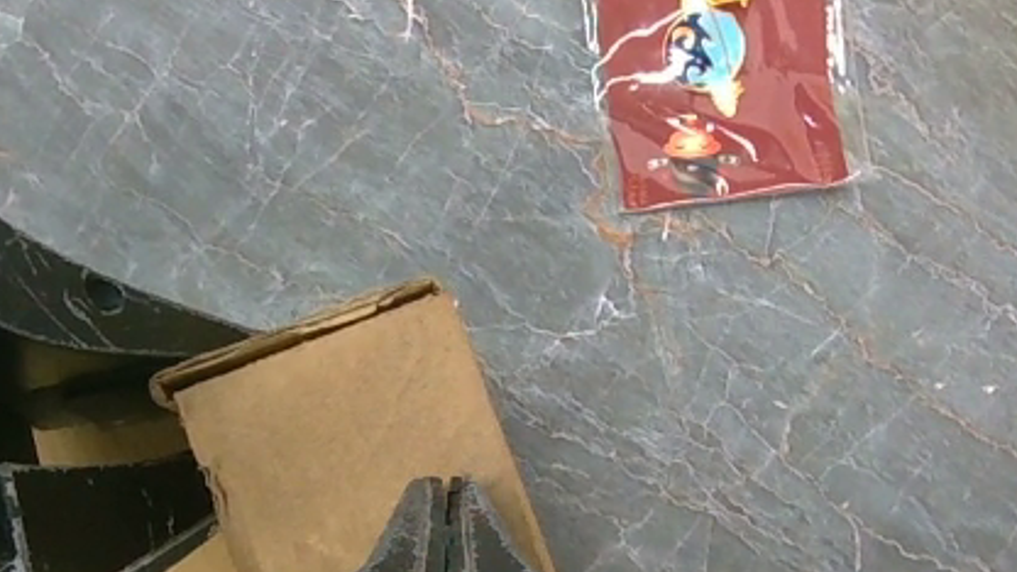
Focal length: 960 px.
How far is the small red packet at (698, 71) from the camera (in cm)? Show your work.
Actual size ≈ 6.8 cm
Endpoints: (597, 86), (844, 50)
Size in pixels = √((844 - 597)² + (86 - 50)²) = 250 px
Distance = focal length × actual size / size in pixels = 960 × 6.8 / 250 = 26.1 cm
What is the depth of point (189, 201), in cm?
25.7
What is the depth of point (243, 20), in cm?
26.4
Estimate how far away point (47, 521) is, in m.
0.132
